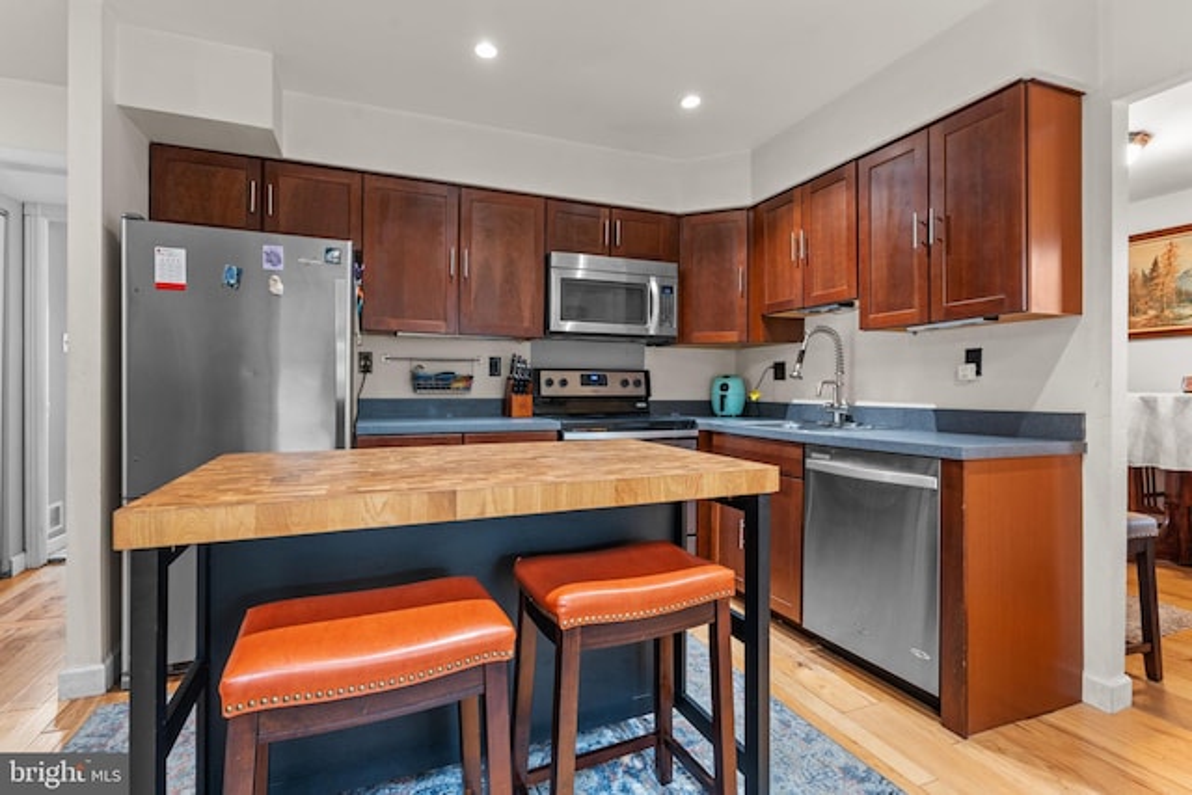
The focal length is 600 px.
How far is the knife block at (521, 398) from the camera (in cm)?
342.8
